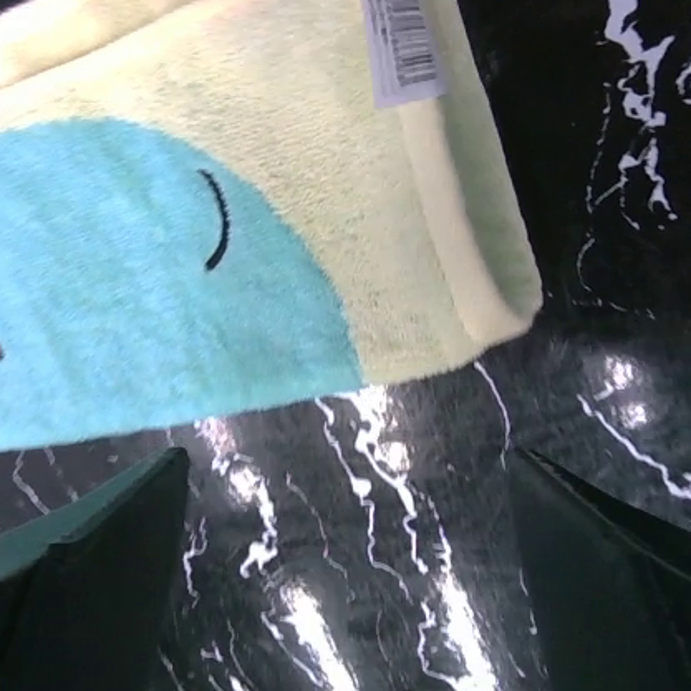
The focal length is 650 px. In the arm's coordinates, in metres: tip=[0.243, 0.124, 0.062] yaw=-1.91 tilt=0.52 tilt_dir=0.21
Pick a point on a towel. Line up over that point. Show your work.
Towel: pixel (135, 206)
Where the gripper would land: (392, 384)
Error right in the image: about -0.082 m
Error up in the image: about 0.046 m
Image right, in the arm's axes = (cos(yaw), sin(yaw)) = (cos(-1.91), sin(-1.91)) = (-0.333, -0.943)
Image up, in the arm's axes = (-sin(yaw), cos(yaw)) = (0.943, -0.333)
Move = error right * image right + error up * image up = -0.082 * (-0.333, -0.943) + 0.046 * (0.943, -0.333) = (0.071, 0.062) m
Goal = tip + move = (0.243, 0.124) + (0.071, 0.062) = (0.314, 0.186) m
Distance to move = sqrt(0.071^2 + 0.062^2) = 0.094 m
Lined up before the move (within 0.02 m)? 0.094 >= 0.02, so no
